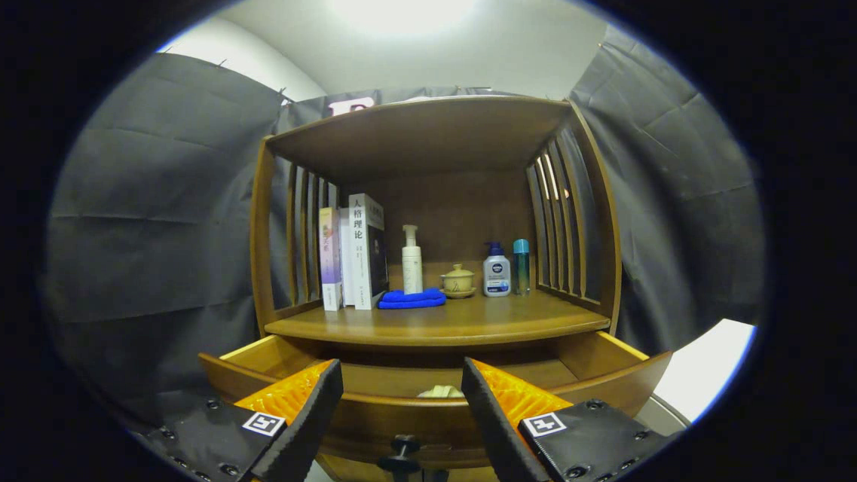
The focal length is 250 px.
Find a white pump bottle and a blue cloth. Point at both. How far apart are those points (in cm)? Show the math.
White pump bottle: pixel (411, 251), depth ≈ 55.2 cm
Blue cloth: pixel (430, 298), depth ≈ 49.0 cm
Gap across the image ≈ 11.9 cm
Depth gap = 55.2 - 49.0 = 6.2 cm
Total distance = √(gap across the image² + depth gap²) = √(11.9² + 6.2²) = 13.4 cm
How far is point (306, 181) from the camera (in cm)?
49.1
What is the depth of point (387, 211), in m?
0.664
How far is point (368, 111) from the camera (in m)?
0.311
